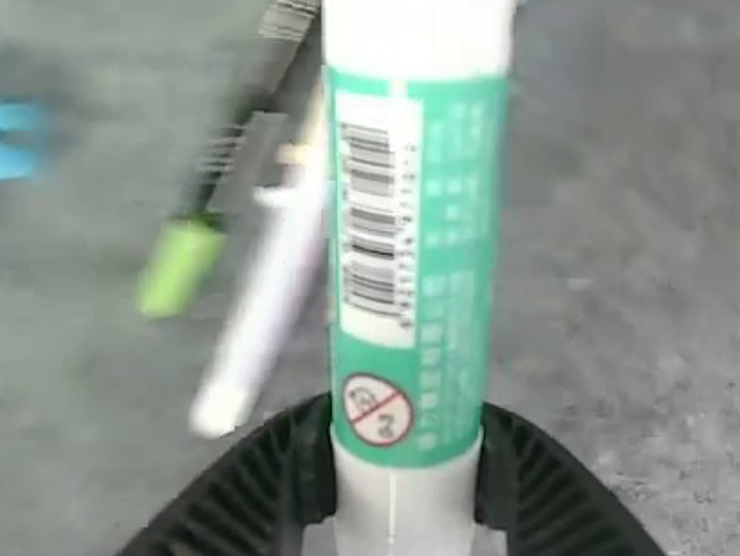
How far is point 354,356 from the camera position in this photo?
0.354 ft

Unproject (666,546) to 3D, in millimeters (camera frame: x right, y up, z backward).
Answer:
(94, -85, -248)

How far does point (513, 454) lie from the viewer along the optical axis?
0.383 feet

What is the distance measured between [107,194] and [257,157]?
39mm

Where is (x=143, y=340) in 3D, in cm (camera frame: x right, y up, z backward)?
(-6.1, -1.7, -22.7)

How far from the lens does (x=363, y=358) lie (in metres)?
0.106

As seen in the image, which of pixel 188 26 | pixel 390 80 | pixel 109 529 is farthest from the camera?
pixel 109 529

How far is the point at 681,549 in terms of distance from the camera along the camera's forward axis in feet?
0.815

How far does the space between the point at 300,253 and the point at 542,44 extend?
0.082m

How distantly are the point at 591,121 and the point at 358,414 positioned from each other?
0.428ft

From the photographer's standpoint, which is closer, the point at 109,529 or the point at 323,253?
the point at 323,253

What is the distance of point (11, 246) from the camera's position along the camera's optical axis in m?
0.220

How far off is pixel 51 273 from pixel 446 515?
143mm

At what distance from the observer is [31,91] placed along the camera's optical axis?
210 mm

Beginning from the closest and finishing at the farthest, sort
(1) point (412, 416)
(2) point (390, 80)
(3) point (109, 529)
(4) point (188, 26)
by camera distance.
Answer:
1. (2) point (390, 80)
2. (1) point (412, 416)
3. (4) point (188, 26)
4. (3) point (109, 529)

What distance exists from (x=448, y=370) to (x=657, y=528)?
0.572 ft

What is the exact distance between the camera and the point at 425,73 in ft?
0.278

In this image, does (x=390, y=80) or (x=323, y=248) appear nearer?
(x=390, y=80)

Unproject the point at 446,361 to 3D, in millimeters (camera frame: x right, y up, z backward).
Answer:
(10, -11, -105)

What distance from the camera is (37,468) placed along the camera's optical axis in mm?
236

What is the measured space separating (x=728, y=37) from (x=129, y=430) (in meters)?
0.193

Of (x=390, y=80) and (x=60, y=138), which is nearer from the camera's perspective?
(x=390, y=80)

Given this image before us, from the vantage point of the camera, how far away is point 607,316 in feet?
0.743
